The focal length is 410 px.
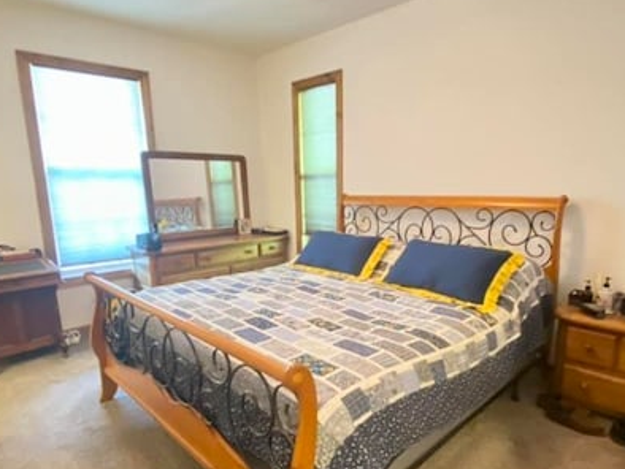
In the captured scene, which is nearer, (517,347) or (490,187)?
(517,347)

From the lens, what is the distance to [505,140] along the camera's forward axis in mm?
2877

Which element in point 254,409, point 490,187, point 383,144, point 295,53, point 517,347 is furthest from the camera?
point 295,53

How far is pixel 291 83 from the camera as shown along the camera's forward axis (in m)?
4.46

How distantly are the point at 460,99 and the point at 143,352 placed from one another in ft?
8.92

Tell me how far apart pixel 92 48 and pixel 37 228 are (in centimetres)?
162

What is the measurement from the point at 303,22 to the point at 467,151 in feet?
6.20

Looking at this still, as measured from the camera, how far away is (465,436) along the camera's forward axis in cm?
220

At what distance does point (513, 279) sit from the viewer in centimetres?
240

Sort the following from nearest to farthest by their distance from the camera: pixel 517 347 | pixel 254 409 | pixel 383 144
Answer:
1. pixel 254 409
2. pixel 517 347
3. pixel 383 144

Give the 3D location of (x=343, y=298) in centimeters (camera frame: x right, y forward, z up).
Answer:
(20, 256, -41)

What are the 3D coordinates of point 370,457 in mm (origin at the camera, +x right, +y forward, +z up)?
(202, 1370, -768)

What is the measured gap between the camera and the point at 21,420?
252cm

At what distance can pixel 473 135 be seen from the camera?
304 cm

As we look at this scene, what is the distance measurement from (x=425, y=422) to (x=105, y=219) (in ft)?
11.4

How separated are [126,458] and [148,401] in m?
0.31

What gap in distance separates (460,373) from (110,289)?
6.23ft

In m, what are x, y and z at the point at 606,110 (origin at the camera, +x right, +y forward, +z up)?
(1.76, 2.43, 0.73)

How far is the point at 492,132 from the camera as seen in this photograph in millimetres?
2938

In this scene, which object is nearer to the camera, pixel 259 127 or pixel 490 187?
pixel 490 187

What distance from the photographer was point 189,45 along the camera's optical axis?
434 cm

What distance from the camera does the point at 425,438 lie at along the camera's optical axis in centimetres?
180

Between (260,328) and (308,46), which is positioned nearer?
(260,328)
